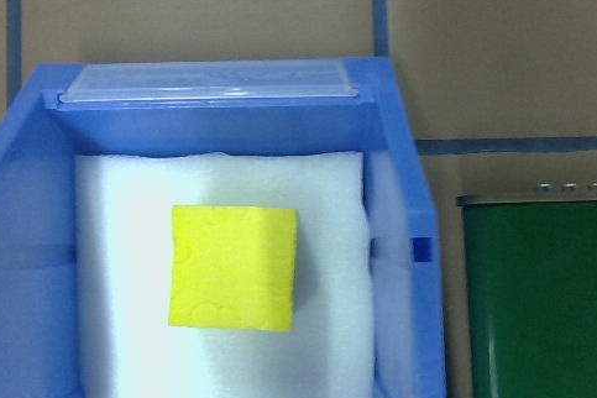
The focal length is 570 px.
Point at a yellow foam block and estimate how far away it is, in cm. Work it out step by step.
Location: (234, 252)
Edge pixels: (173, 264), (293, 270)
Apparent size = √((293 − 173)² + (270 − 264)²) = 120 px
Physical size ≈ 5.7 cm
Depth = focal length × physical size / apparent size = 570 × 5.7 / 120 = 27.1 cm
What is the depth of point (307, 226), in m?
0.331
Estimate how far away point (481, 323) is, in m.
0.296
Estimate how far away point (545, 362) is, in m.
0.292
